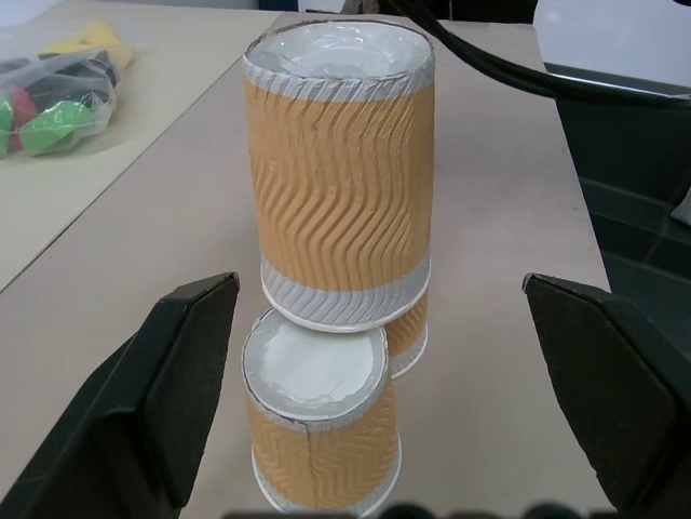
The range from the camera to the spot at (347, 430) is 5.4 inches.
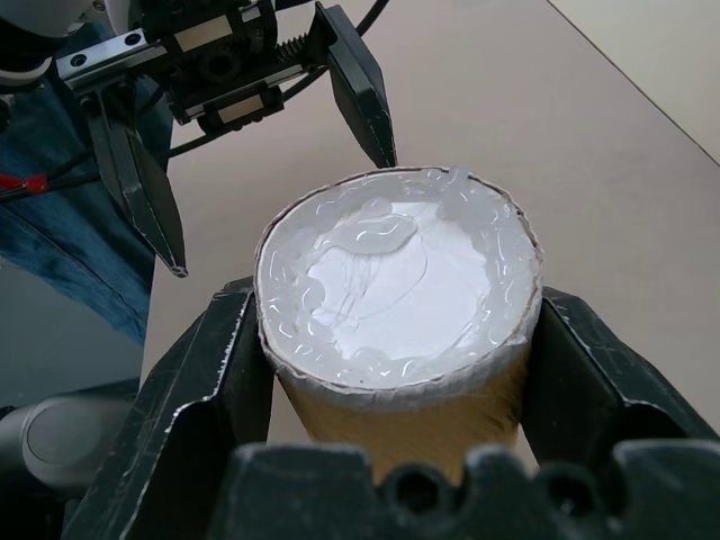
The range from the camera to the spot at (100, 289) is 29.8 inches.
